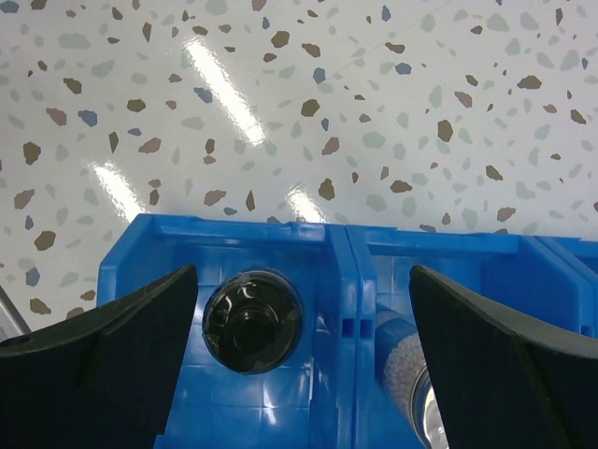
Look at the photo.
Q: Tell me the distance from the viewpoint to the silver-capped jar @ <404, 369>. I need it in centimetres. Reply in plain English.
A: Measured from the camera, the silver-capped jar @ <404, 369> is 20.9 cm away.
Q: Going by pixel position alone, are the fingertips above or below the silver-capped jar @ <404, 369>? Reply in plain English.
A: The fingertips appear above the silver-capped jar @ <404, 369> in the camera image.
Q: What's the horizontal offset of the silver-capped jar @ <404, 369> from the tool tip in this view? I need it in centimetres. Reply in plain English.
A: In the left-right direction, the silver-capped jar @ <404, 369> is displaced from the claw by 5.7 cm right.
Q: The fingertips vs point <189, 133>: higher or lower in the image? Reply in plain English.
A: In the image, the fingertips appear lower than point <189, 133>.
